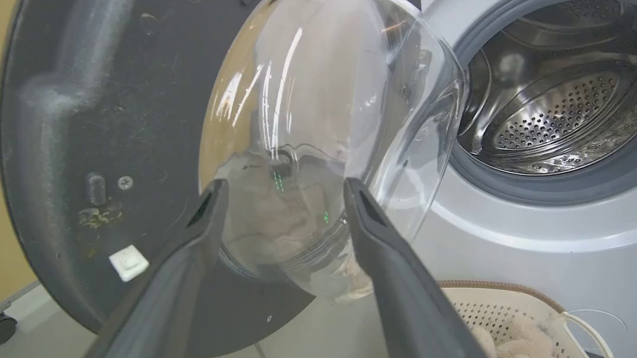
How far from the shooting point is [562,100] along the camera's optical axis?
740 millimetres

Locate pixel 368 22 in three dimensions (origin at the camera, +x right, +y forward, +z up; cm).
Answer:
(3.5, 20.7, 11.3)

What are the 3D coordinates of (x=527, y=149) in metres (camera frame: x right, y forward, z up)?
(0.566, 0.818, 0.080)

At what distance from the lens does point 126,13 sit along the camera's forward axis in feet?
0.40

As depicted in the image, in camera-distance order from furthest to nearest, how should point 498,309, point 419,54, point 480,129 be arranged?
point 480,129 → point 498,309 → point 419,54

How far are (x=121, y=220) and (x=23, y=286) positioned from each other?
706 mm

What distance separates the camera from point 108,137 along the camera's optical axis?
13.2 cm

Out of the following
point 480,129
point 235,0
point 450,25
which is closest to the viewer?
point 235,0

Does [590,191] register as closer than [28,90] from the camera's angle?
No

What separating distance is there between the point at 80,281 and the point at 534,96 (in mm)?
954

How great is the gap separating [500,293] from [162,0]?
0.68 metres

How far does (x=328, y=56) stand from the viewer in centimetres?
19.2

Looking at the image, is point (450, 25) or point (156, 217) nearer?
point (156, 217)

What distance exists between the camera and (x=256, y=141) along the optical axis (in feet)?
0.60

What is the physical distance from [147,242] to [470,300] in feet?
1.99

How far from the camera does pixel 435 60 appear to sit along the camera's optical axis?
9.59 inches

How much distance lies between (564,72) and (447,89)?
2.235 feet

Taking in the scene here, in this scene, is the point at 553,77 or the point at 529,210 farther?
the point at 553,77

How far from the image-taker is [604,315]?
540 mm

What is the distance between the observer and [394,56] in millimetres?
222

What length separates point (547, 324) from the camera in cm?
54.3

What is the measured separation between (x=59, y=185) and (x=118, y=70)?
2.39 inches

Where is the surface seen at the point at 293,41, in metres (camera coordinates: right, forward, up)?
(-0.016, 0.180, 0.088)
